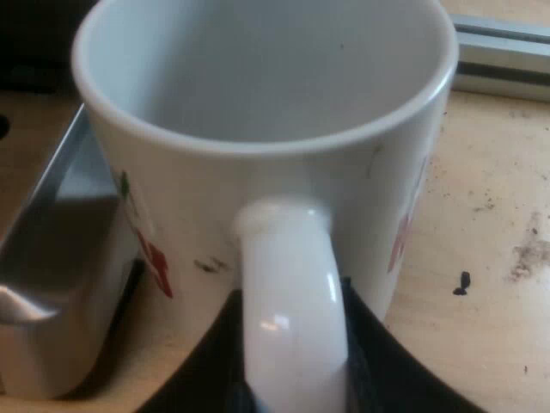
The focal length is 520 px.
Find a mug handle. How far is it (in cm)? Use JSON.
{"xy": [293, 305], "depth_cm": 8.7}
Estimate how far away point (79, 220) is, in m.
0.168
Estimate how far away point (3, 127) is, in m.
0.188
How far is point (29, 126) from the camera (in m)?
0.187
